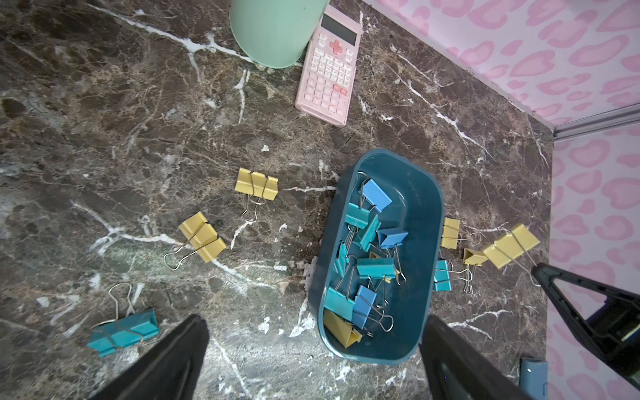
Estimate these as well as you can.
Scanning upward from the bottom edge of the image, which of the yellow clip seen at (341,328) or the teal clip seen at (365,235) do you hit last? Answer in JSON.
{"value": "the teal clip"}

Treating the image as a 2D array with row 0 at the bottom, is the teal clip seen at (365,235) in a higher-numbered row than the yellow clip seen at (341,328)? Answer in JSON.
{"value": "yes"}

